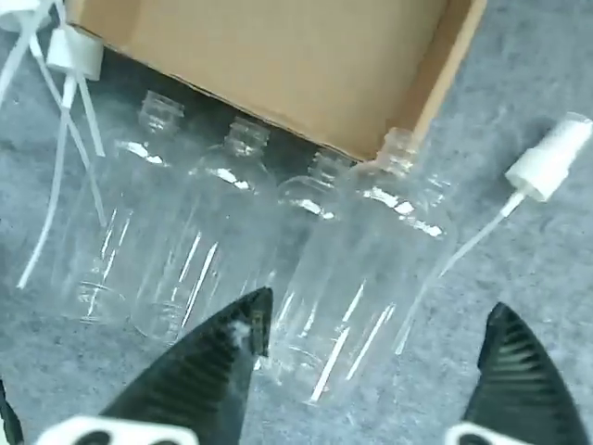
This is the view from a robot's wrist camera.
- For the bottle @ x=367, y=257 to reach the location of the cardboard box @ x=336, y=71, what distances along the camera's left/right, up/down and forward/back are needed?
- 1.8 cm to the left, 9.6 cm up, 1.4 cm back
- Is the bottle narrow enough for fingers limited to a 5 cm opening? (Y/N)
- N
